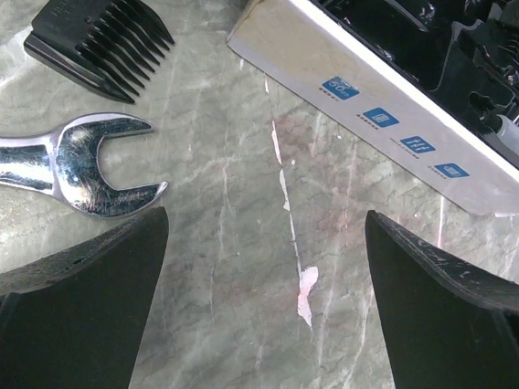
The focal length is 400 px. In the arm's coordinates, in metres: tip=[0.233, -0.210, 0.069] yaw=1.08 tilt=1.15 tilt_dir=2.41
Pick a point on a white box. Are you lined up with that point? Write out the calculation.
White box: pixel (286, 36)
Spot straight below the gripper: (215, 226)
Gap right in the image: about 0.015 m
Gap up in the image: about 0.087 m
Image right, in the arm's axes = (cos(yaw), sin(yaw)) = (cos(1.08), sin(1.08)) = (0.471, 0.882)
Image up, in the arm's axes = (-sin(yaw), cos(yaw)) = (-0.882, 0.471)
Move = gap right * image right + gap up * image up = 0.015 * (0.471, 0.882) + 0.087 * (-0.882, 0.471) = (-0.070, 0.054) m
Target = tip + move = (0.233, -0.210) + (-0.070, 0.054) = (0.163, -0.156) m
Length of the move = sqrt((-0.070)^2 + 0.054^2) = 0.088 m
Lined up (within 0.02 m)? 0.088 >= 0.02, so no
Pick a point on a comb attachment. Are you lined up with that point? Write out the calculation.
Comb attachment: pixel (100, 37)
Spot straight below the gripper: (215, 226)
Gap right in the image: about -0.063 m
Gap up in the image: about 0.081 m
Image right, in the arm's axes = (cos(yaw), sin(yaw)) = (cos(1.08), sin(1.08)) = (0.471, 0.882)
Image up, in the arm's axes = (-sin(yaw), cos(yaw)) = (-0.882, 0.471)
Move = gap right * image right + gap up * image up = -0.063 * (0.471, 0.882) + 0.081 * (-0.882, 0.471) = (-0.101, -0.017) m
Target = tip + move = (0.233, -0.210) + (-0.101, -0.017) = (0.132, -0.227) m
Length of the move = sqrt((-0.101)^2 + (-0.017)^2) = 0.102 m
Lined up (within 0.02 m)? 0.102 >= 0.02, so no
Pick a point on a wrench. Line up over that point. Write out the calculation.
Wrench: pixel (47, 164)
Spot straight below the gripper: (215, 226)
Gap right in the image: about -0.077 m
Gap up in the image: about 0.023 m
Image right, in the arm's axes = (cos(yaw), sin(yaw)) = (cos(1.08), sin(1.08)) = (0.471, 0.882)
Image up, in the arm's axes = (-sin(yaw), cos(yaw)) = (-0.882, 0.471)
Move = gap right * image right + gap up * image up = -0.077 * (0.471, 0.882) + 0.023 * (-0.882, 0.471) = (-0.057, -0.057) m
Target = tip + move = (0.233, -0.210) + (-0.057, -0.057) = (0.176, -0.267) m
Length of the move = sqrt((-0.057)^2 + (-0.057)^2) = 0.081 m
Lined up already (within 0.02 m)? 0.081 >= 0.02, so no
